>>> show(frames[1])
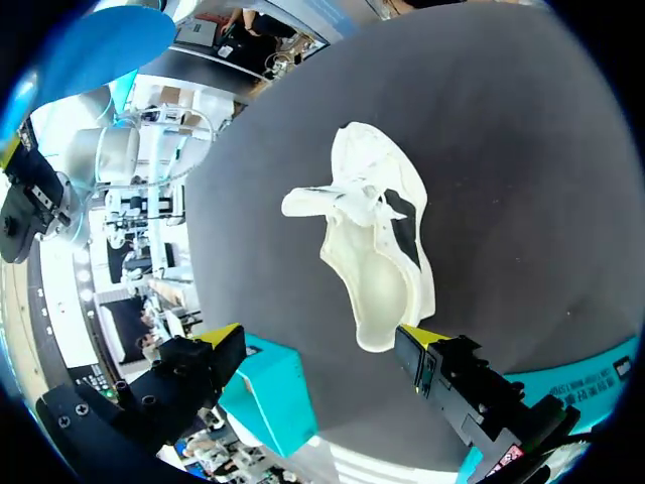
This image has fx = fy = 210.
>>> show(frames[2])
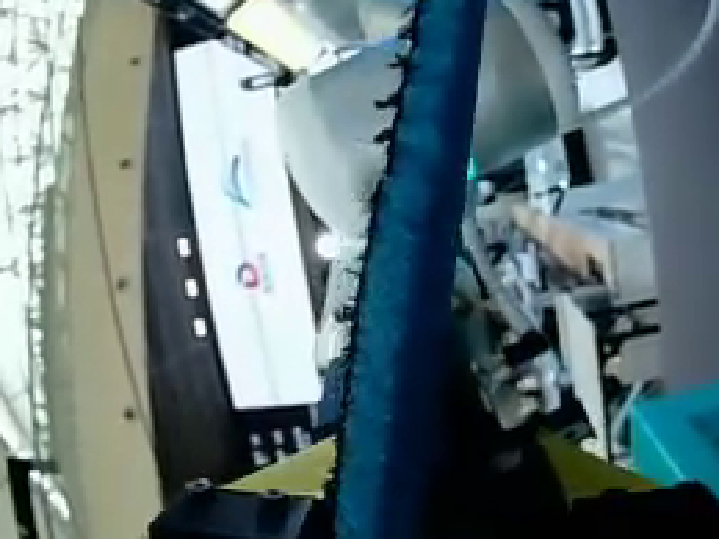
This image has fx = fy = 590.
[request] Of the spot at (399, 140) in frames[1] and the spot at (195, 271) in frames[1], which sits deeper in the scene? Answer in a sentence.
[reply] Of the spot at (399, 140) in frames[1] and the spot at (195, 271) in frames[1], the camera is farther from the spot at (195, 271) in frames[1].
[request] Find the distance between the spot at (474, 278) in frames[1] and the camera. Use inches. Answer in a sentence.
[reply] From the lens, the spot at (474, 278) in frames[1] is about 8.6 inches away.
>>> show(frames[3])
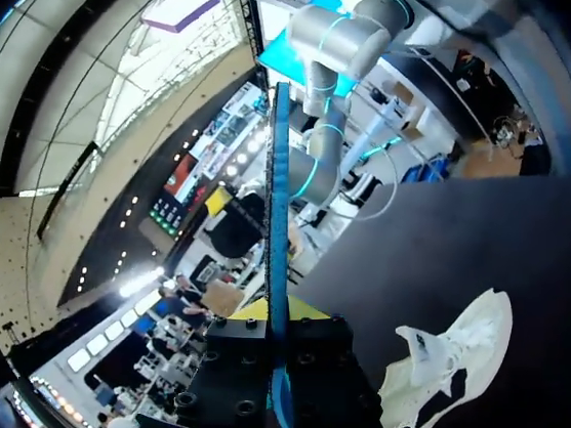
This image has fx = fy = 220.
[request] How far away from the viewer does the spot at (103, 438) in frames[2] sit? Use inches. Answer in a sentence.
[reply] The spot at (103, 438) in frames[2] sits 217.2 inches from the camera.
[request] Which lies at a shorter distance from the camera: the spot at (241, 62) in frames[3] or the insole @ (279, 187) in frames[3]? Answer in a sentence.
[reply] Measured from the camera, the closer of the spot at (241, 62) in frames[3] and the insole @ (279, 187) in frames[3] is the insole @ (279, 187) in frames[3].
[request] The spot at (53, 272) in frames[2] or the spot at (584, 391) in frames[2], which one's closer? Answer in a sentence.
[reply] Checking the spot at (584, 391) in frames[2] against the spot at (53, 272) in frames[2], the one with less depth is the spot at (584, 391) in frames[2].
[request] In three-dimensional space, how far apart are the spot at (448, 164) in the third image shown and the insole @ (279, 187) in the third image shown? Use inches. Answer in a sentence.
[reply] The Euclidean distance from the spot at (448, 164) in the third image shown to the insole @ (279, 187) in the third image shown measures 88.1 inches.
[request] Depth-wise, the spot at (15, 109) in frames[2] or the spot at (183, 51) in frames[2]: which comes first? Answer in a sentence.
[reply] Measured from the camera, the closer of the spot at (15, 109) in frames[2] and the spot at (183, 51) in frames[2] is the spot at (15, 109) in frames[2].
